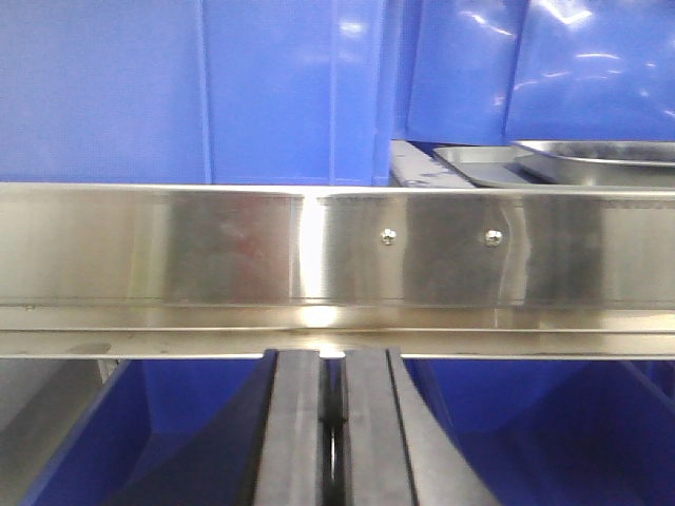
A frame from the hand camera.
**Question:** Could you check which is nearer to the camera, point (654, 326) or point (390, 392)? Answer in a sentence.
**Answer:** In the depth comparison of point (654, 326) and point (390, 392), the closer one is point (390, 392).

**Question:** How far is point (127, 384) from me, looking through this camera? Answer in a sentence.
**Answer:** From the lens, point (127, 384) is about 33.0 inches away.

**Question:** Which one is farther, camera-wise: point (597, 92) or point (286, 233)? Answer in a sentence.
**Answer:** Out of point (597, 92) and point (286, 233), the one further from the camera is point (597, 92).

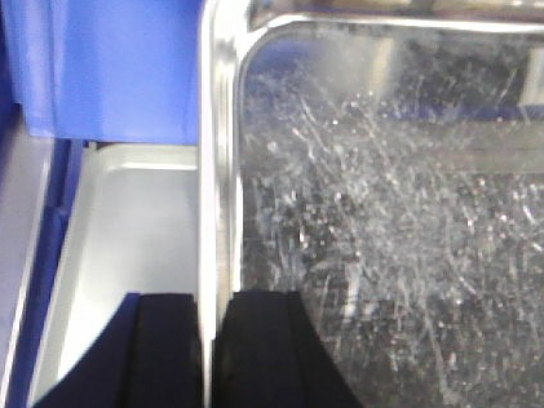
**Question:** Could you check which is nearer to the camera, point (277, 54) or the blue bin at (113, 34)? Answer in a sentence.
**Answer:** In the depth comparison of point (277, 54) and the blue bin at (113, 34), the closer one is point (277, 54).

**Question:** How far is the scratched silver tray at (423, 252) from me, looking through this camera? Answer in a sentence.
**Answer:** From the lens, the scratched silver tray at (423, 252) is about 7.7 inches away.

**Question:** Which one is farther, camera-wise: point (185, 362) or point (172, 242)? Answer in a sentence.
**Answer:** Out of point (185, 362) and point (172, 242), the one further from the camera is point (172, 242).

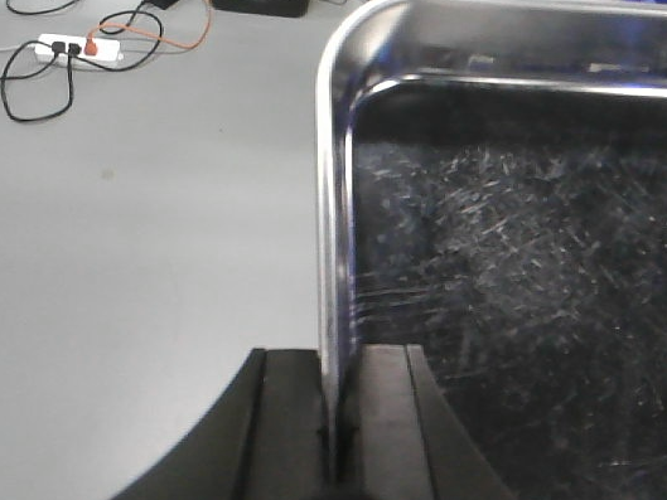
**Question:** Could you check which is nearer to the camera, point (423, 263) or point (80, 164)? Answer in a sentence.
**Answer:** In the depth comparison of point (423, 263) and point (80, 164), the closer one is point (423, 263).

**Question:** How far is the tray at (541, 311) from me, looking through this camera? Answer in a sentence.
**Answer:** From the lens, the tray at (541, 311) is about 6.8 inches away.

**Question:** Which one is farther, camera-wise: point (317, 441) or point (231, 48)? Answer in a sentence.
**Answer:** Out of point (317, 441) and point (231, 48), the one further from the camera is point (231, 48).

